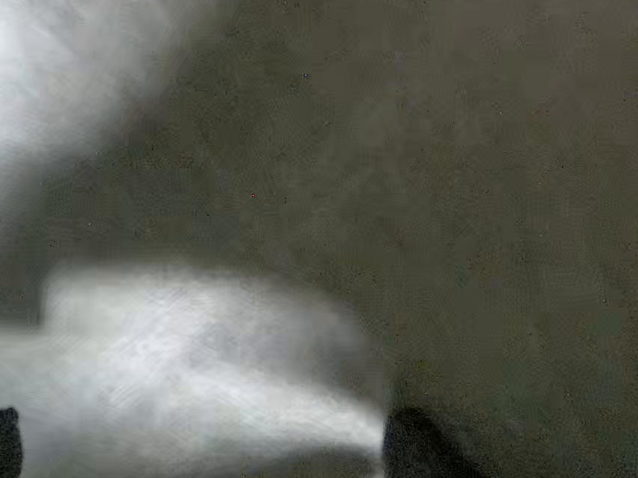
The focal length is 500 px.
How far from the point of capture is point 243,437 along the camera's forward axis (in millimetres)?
110

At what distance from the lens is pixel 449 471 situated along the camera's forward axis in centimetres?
8.9

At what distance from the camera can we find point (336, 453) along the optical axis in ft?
0.362

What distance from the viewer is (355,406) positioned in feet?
0.354

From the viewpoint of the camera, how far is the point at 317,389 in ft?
0.353

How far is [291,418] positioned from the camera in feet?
0.358

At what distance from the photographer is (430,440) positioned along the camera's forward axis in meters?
0.096
